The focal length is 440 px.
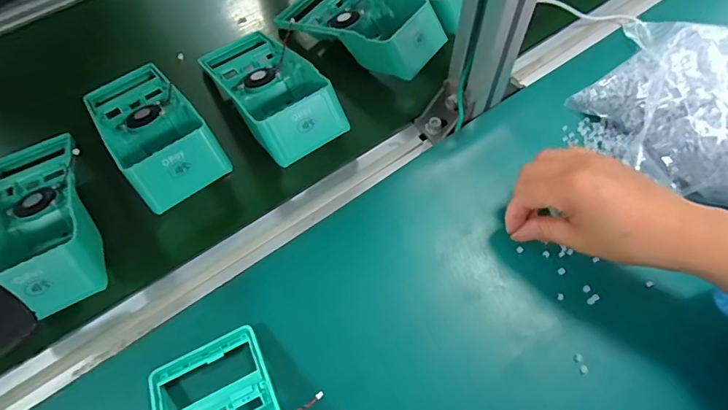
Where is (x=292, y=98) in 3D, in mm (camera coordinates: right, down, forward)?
(-73, -109, 450)

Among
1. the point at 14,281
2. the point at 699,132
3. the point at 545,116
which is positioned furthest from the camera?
the point at 545,116

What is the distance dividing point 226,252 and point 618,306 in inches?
12.75

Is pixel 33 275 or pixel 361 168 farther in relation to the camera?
pixel 361 168

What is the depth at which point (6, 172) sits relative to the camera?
1.356 ft

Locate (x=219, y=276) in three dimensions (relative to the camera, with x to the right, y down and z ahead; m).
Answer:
(-0.121, 0.060, 0.371)

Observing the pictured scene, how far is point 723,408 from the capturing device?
31.1 centimetres

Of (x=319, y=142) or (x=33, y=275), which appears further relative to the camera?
(x=319, y=142)

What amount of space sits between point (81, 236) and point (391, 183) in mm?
261

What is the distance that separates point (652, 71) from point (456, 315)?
0.942 ft

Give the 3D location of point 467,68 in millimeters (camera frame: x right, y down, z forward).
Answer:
(91, -120, 388)

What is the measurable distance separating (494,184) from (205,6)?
50.2cm

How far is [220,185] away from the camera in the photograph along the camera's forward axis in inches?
16.15

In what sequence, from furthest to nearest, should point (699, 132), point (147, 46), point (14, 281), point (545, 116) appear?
point (147, 46), point (545, 116), point (699, 132), point (14, 281)

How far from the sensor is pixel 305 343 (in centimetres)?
34.3

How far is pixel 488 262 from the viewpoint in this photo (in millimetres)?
370

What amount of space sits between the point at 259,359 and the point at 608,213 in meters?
0.26

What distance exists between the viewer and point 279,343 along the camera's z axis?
33.9 cm

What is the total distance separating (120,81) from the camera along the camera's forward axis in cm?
46.5

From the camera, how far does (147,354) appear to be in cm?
34.2

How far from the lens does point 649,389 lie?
1.045ft

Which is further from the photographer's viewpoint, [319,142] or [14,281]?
[319,142]

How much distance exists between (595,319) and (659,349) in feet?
0.16
